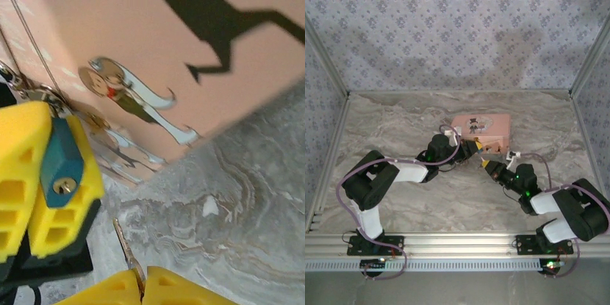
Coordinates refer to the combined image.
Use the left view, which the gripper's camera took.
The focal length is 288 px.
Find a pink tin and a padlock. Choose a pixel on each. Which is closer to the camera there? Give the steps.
Pink tin: at (159, 66), depth ≈ 6.3 cm
Padlock: at (62, 167), depth ≈ 9.5 cm
Compare the depths: 6.3 < 9.5
Closer: pink tin
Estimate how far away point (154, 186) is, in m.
0.357
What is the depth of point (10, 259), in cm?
12.3
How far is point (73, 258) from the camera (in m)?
0.160
